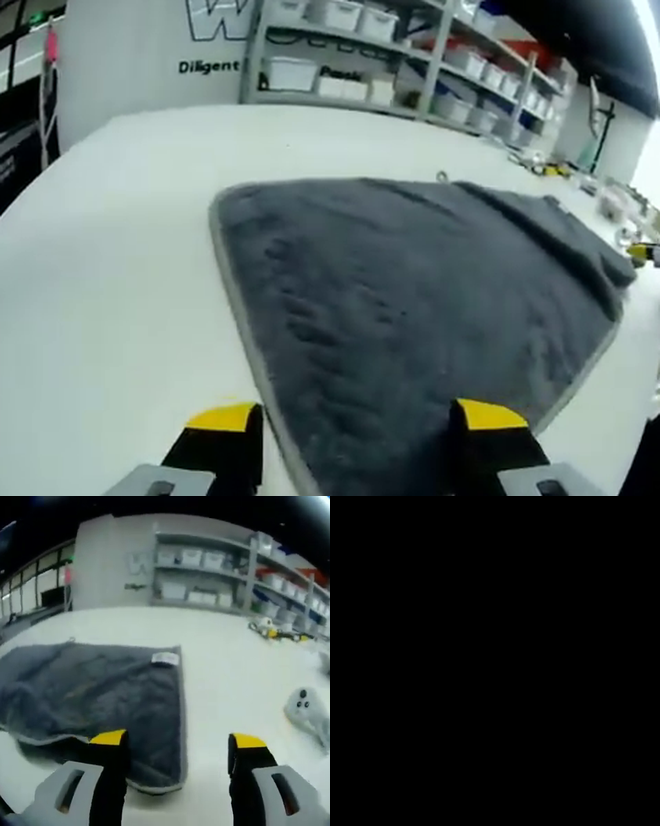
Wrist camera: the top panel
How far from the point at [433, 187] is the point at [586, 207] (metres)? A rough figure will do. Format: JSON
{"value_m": 0.87}
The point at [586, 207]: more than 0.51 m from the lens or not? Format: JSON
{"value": true}
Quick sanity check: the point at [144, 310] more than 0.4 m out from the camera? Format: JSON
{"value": false}
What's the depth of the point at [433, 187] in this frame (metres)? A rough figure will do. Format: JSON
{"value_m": 0.41}
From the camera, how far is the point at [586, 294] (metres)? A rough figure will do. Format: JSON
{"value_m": 0.24}
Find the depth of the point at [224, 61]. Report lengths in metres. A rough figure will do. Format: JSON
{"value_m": 2.02}
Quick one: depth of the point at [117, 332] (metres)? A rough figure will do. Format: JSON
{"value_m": 0.13}
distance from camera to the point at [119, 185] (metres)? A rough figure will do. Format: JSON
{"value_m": 0.29}
